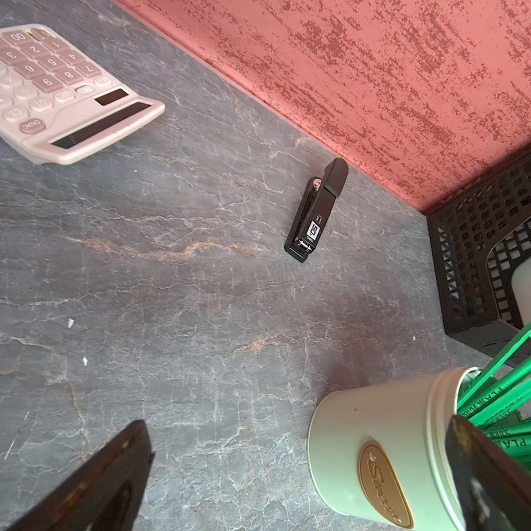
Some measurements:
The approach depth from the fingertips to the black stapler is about 325 millimeters.
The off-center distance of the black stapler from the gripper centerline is 33 millimeters to the right.
